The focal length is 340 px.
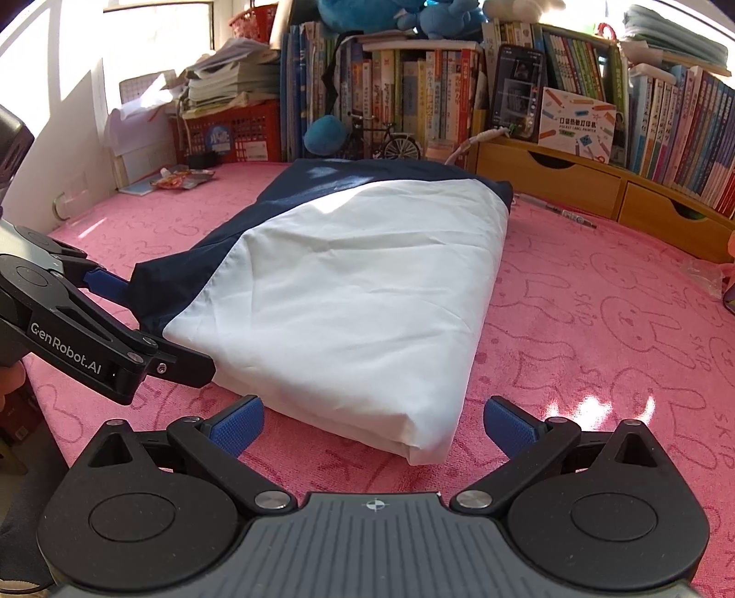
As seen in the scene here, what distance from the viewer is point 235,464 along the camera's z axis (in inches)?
2.59

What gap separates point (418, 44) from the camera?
0.43m

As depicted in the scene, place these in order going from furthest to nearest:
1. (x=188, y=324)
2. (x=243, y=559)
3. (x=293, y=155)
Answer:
(x=293, y=155)
(x=188, y=324)
(x=243, y=559)

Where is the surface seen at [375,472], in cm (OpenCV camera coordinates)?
(0.0, 7.5, 15.5)

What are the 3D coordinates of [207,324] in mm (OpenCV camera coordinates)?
(-103, 5, 194)

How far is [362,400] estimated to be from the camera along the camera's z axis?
0.466 ft

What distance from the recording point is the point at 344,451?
6.44 inches

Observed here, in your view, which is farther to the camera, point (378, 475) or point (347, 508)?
point (378, 475)

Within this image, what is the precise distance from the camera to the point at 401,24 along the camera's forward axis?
0.43m

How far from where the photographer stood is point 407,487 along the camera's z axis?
0.485ft

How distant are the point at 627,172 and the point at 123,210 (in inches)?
33.20

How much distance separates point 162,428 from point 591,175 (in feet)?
1.88

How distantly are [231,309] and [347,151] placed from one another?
18.81 inches

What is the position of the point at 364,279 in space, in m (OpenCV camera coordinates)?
(-0.007, -0.022, 0.209)

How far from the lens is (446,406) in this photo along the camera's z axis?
0.14 m

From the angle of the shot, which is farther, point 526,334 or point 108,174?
point 108,174

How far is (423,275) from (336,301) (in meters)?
0.05

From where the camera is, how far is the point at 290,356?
165mm

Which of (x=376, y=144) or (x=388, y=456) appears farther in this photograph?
(x=376, y=144)

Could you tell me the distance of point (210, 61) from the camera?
50.8cm

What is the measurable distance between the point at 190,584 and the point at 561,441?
3.31 inches

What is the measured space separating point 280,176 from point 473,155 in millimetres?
309

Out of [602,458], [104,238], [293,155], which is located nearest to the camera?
[602,458]
